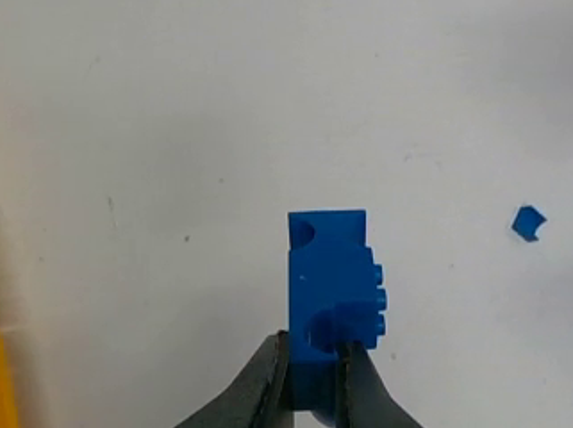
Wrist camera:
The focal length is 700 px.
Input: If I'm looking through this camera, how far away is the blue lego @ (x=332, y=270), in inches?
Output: Around 6.0 in.
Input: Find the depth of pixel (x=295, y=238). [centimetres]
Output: Around 16.5 cm.
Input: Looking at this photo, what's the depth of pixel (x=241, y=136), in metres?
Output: Around 0.351 m.
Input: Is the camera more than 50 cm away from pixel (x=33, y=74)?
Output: Nope.
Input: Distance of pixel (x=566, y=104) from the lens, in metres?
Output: Around 0.445 m.
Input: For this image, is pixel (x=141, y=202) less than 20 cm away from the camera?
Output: Nope.
